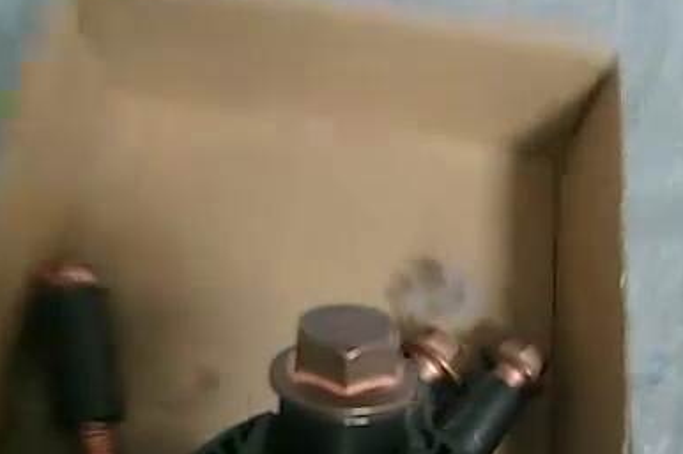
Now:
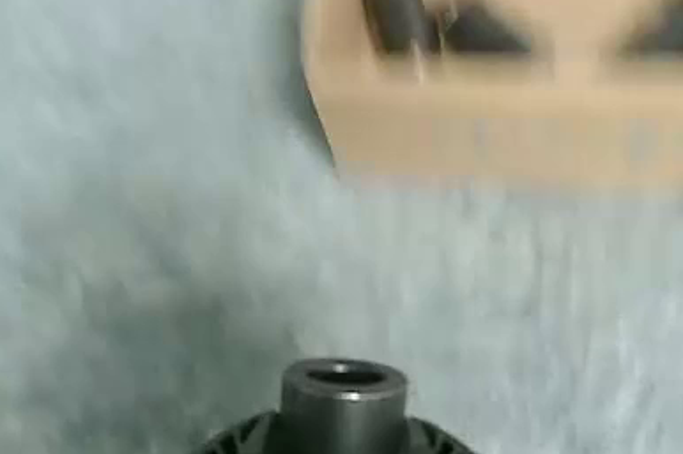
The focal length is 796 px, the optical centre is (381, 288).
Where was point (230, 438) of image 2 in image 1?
on the gripper
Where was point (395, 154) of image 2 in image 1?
out of view
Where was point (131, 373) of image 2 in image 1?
out of view
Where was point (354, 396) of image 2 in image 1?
moved
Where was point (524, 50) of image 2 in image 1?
hidden
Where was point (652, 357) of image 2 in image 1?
out of view
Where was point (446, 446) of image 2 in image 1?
on the gripper
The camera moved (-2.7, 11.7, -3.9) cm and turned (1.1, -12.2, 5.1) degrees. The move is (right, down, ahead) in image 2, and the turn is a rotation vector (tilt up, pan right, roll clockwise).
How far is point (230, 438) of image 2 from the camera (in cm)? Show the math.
Same point in image 1: it moves with the camera, so can't triangulate
Estimated depth ~ 11.5 cm
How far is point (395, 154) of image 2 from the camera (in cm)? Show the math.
Same point in image 1: out of view, so can't triangulate
Estimated depth ~ 24.2 cm
